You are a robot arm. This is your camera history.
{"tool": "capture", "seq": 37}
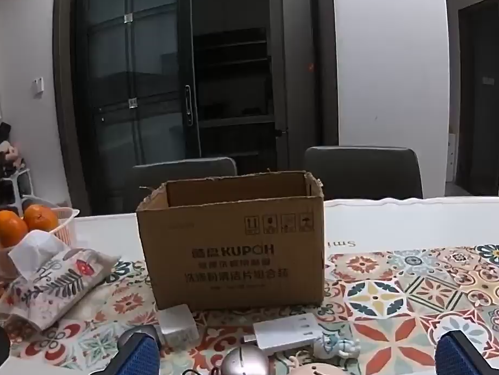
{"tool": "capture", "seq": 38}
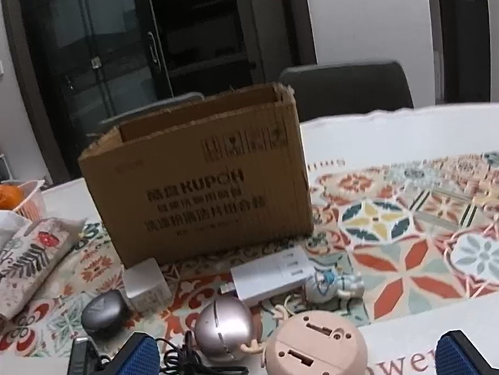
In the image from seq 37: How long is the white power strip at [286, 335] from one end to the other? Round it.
I'd put the white power strip at [286, 335] at 8 cm.

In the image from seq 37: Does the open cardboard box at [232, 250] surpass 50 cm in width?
no

